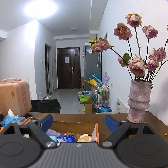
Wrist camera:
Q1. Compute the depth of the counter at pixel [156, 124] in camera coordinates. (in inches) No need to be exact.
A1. About 16 inches.

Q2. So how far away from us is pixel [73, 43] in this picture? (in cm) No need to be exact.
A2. Approximately 442 centimeters.

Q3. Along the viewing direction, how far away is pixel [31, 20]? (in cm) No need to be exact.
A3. 221 centimeters or so.

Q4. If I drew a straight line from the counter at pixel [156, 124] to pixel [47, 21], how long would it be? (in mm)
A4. I get 3540 millimeters.

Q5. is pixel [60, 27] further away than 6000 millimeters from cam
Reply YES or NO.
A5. NO

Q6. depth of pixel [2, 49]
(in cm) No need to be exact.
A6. Maybe 235 centimeters.

